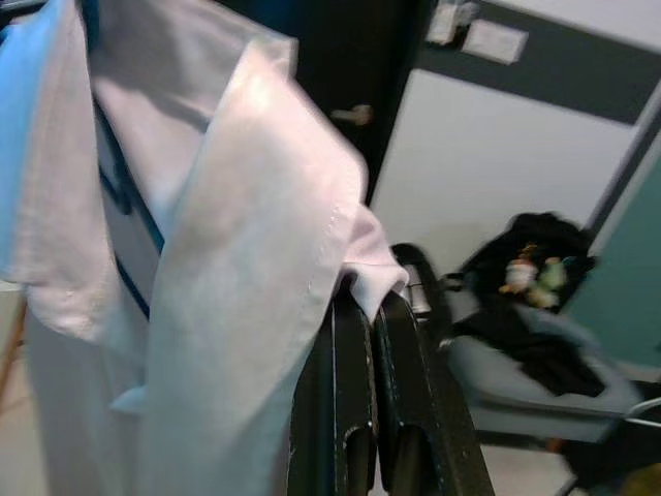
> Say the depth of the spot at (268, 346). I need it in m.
Approximately 0.088m.
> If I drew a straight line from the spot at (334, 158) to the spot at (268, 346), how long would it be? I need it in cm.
Approximately 4.4cm.
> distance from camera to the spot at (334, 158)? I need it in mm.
Approximately 97mm.
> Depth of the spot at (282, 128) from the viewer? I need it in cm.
Approximately 9.8cm.
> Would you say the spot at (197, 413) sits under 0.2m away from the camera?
Yes.
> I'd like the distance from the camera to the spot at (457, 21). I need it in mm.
Approximately 1100mm.
